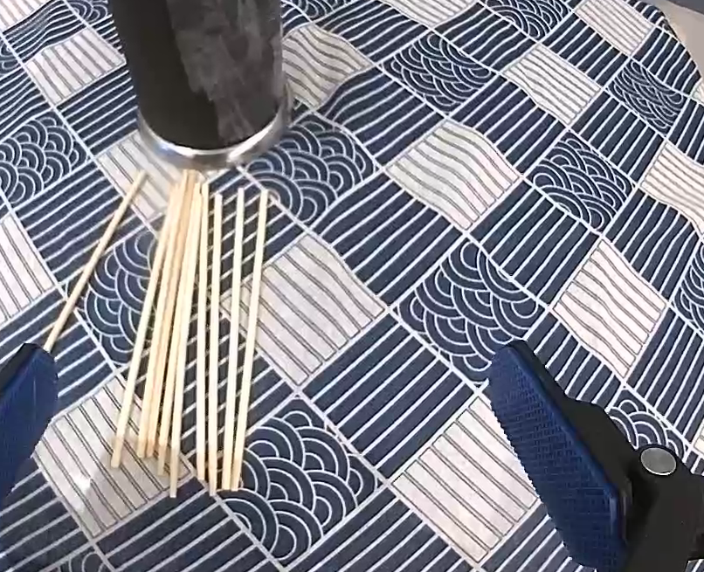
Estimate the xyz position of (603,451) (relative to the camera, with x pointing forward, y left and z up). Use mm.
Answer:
(84, -44, -30)

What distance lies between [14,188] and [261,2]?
0.23 meters

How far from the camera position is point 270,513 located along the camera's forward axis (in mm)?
274

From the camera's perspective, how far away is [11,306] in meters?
0.30

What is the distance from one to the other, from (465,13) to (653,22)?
0.759ft

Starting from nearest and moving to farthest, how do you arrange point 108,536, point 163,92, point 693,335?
point 108,536
point 163,92
point 693,335

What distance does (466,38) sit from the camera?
17.14 inches

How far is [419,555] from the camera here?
27.2 centimetres

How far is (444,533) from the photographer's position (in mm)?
279

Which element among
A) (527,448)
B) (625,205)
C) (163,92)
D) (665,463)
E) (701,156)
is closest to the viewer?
(665,463)

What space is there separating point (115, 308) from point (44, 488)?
0.401 ft

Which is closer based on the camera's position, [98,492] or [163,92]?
[98,492]

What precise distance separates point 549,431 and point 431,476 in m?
0.21

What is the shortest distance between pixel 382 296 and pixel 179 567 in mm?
200

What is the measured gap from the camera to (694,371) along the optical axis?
1.073 ft

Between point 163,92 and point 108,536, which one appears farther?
point 163,92

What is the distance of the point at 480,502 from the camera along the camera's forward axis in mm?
287

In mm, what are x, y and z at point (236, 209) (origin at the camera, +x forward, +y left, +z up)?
(348, 77, 51)

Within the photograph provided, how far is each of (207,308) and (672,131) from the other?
1.393ft

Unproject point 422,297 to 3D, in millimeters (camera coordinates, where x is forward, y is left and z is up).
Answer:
(335, -44, -8)

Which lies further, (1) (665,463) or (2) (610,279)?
(2) (610,279)

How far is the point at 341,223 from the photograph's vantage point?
0.35m

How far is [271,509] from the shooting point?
0.902 ft
